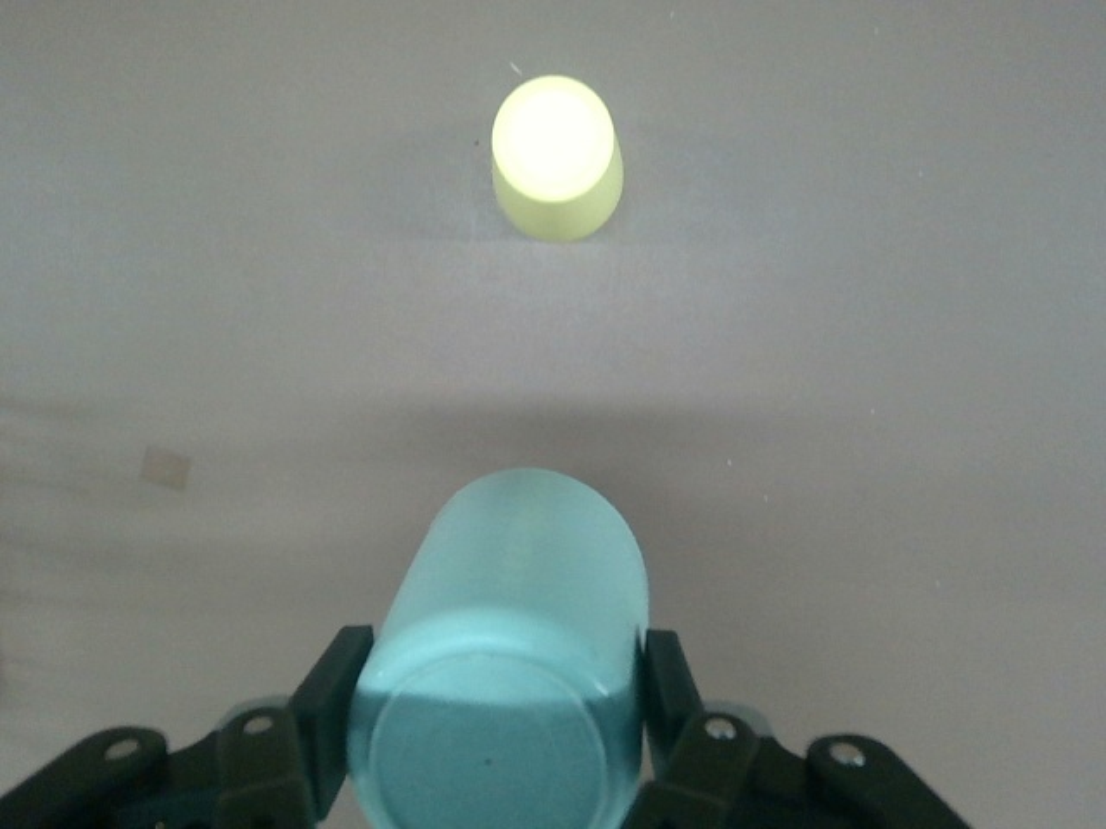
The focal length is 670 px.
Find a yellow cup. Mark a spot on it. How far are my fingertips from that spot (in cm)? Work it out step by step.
Where the fingertips would meet: at (513, 660), depth ≈ 16.4 cm
Yellow cup: at (553, 159), depth ≈ 30.5 cm
Ahead = object depth − fingertip depth = 30.5 − 16.4 = 14.1 cm
Right of the fingertips ≈ 0.9 cm
Down from the fingertips ≈ -17.7 cm
Total distance = √(ahead² + right² + down²) = √(14.1² + 0.9² + (-17.7)²) = 22.6 cm
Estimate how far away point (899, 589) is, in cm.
41.4
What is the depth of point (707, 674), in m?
0.43
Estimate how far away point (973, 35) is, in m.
0.37
